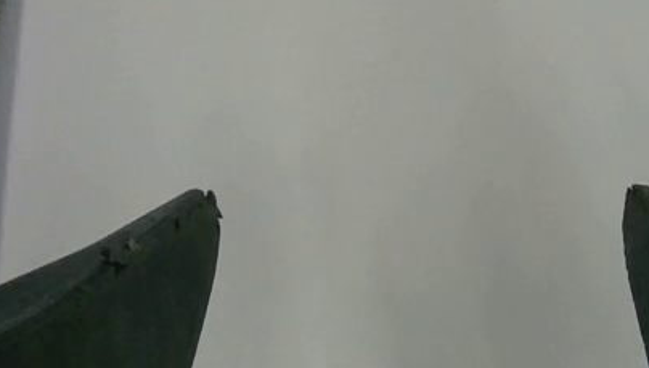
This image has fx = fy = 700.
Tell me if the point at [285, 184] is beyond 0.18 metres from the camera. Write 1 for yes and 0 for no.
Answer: 1
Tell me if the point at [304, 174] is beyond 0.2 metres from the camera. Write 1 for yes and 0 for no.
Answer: 1
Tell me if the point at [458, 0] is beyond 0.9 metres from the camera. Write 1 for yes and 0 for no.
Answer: 0
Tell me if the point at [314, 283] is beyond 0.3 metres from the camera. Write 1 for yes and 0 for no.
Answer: 1
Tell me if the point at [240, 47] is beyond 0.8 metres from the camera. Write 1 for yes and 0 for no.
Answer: 0
